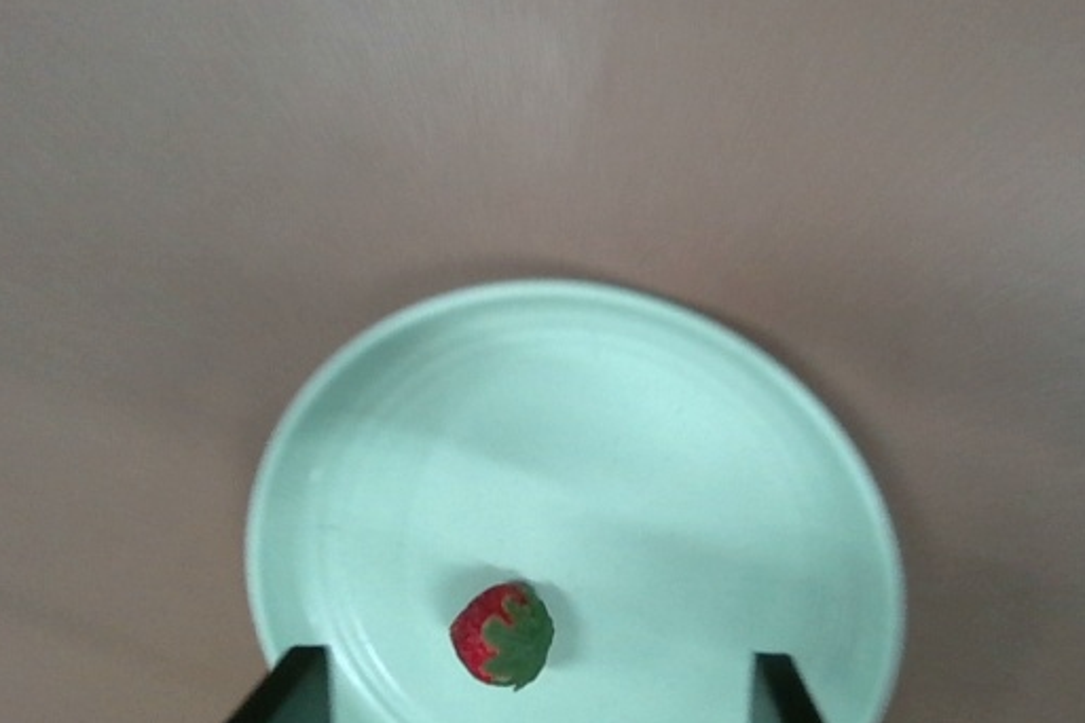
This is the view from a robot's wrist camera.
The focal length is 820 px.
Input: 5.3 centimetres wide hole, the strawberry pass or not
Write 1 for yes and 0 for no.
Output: 1
